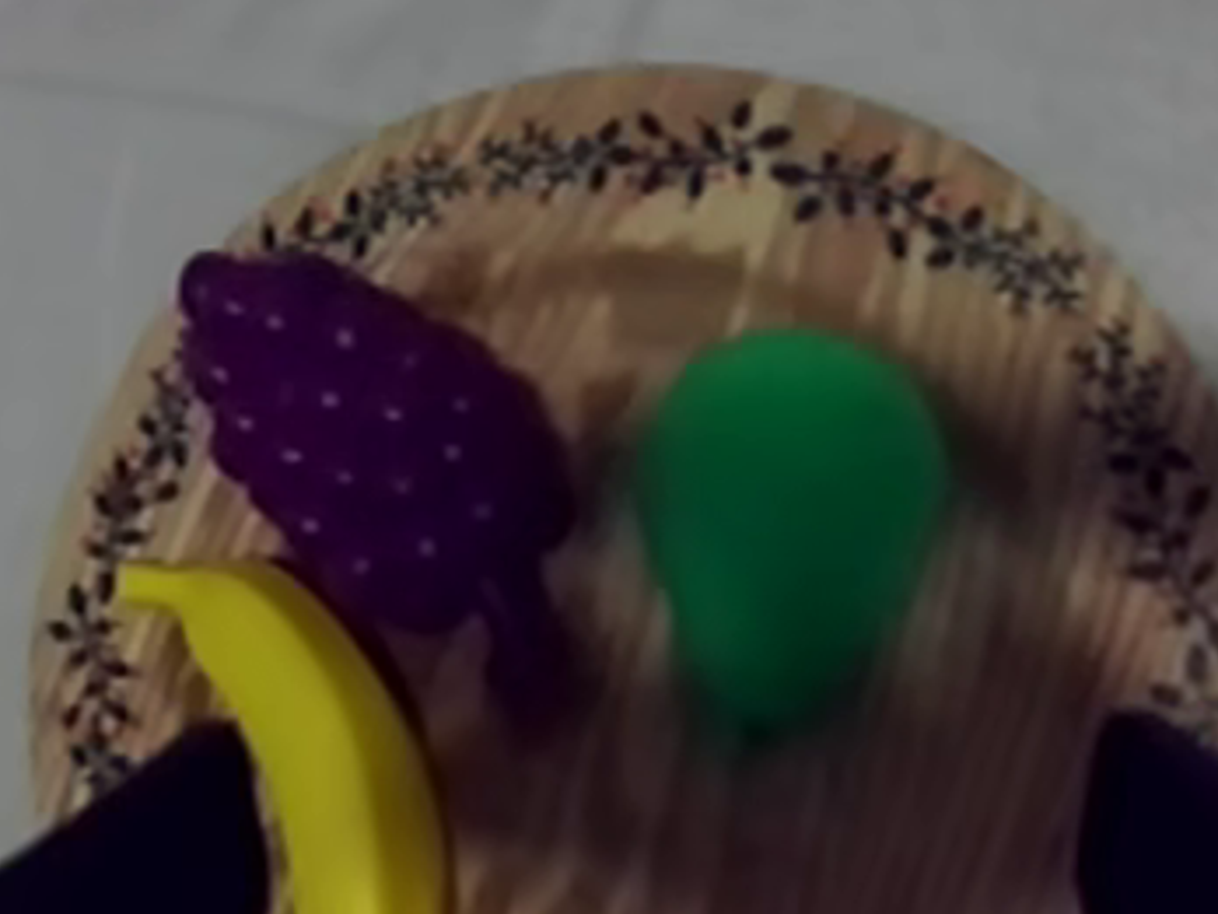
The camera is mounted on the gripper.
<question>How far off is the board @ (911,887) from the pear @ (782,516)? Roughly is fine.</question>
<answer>9 centimeters</answer>
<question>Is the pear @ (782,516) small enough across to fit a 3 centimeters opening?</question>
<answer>No</answer>
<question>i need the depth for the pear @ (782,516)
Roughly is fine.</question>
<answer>26 centimeters</answer>
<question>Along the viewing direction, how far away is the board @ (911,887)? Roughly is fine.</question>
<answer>29 centimeters</answer>
